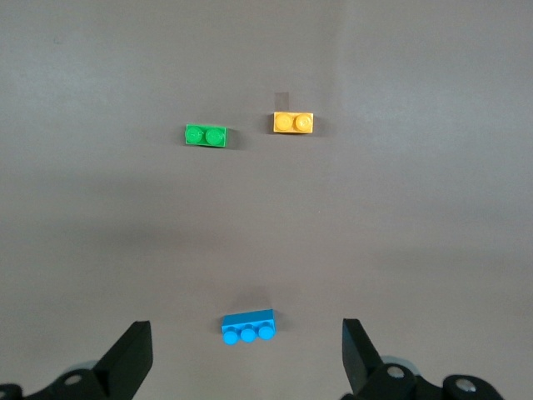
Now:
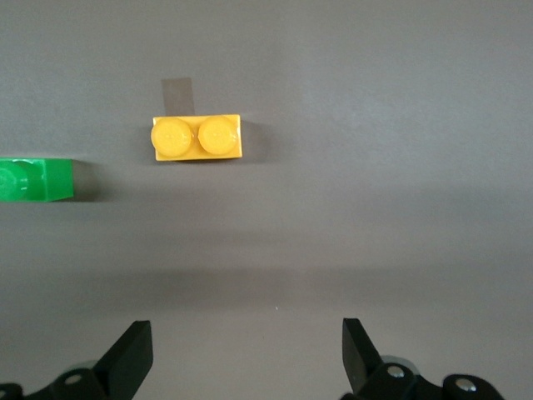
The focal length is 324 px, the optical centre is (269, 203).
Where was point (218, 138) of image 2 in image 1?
[304, 123]
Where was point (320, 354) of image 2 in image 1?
[339, 238]
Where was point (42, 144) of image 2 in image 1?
[216, 120]
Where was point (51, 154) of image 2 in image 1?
[219, 125]
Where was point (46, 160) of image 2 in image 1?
[225, 128]
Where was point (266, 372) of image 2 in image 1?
[311, 244]
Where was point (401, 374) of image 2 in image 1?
on the gripper
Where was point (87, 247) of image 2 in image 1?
[231, 172]
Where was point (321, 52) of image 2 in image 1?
[353, 83]
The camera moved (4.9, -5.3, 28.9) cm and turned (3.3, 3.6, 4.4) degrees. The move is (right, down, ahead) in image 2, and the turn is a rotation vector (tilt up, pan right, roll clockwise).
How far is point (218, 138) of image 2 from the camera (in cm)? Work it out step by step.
Match in image 1: (304, 123)
Lens distortion: small
Without the rotation = (304, 123) rotated by (-3.3, -3.6, -4.4) degrees = (278, 141)
Disparity in x = 278 - 218 = 60 px
Pixels from centre = 278 - 269 = 9 px
Depth = (focal length * move right - pixels from centre * move ahead) / disparity = (324 * 4.9 - 9 * 28.9) / 60 = (1587.6 - 260.1) / 60 = 1327.5 / 60 = 22.1 cm
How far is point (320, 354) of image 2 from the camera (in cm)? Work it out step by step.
Match in image 1: (339, 238)
Lens distortion: small
Without the rotation = (339, 238) rotated by (-3.3, -3.6, -4.4) degrees = (322, 252)
Disparity in y = 252 - 354 = -102 px
Pixels from centre = 252 - 203 = 49 px
Depth = (focal length * move down - pixels from centre * move ahead) / disparity = (324 * (-5.3) - 49 * 28.9) / (-102) = (-1717.2 - 1416.1) / (-102) = -3133.3 / (-102) = 30.7 cm
